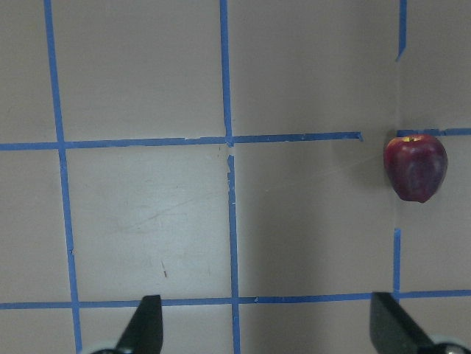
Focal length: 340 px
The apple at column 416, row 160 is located 34.2cm from the end effector's fingertips.
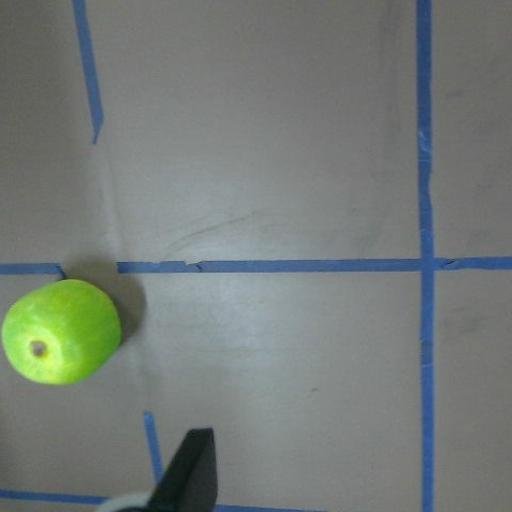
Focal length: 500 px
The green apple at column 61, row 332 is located 28.5cm from the end effector's fingertips.
